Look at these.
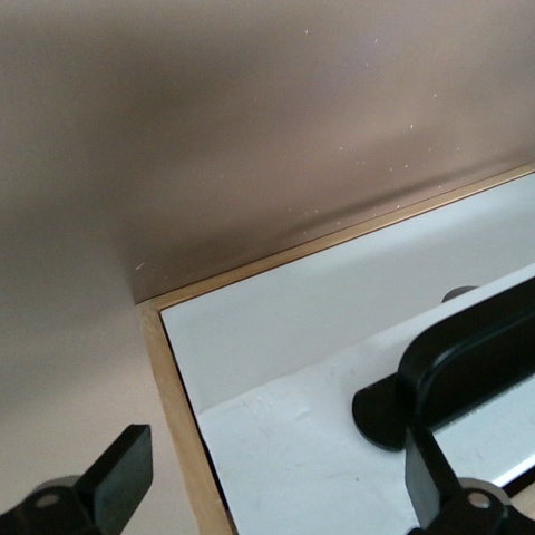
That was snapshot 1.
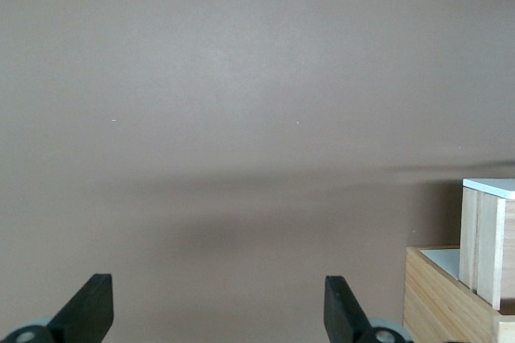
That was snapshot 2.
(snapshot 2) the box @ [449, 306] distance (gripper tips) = 17 inches
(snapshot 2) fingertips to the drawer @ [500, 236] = 15 inches
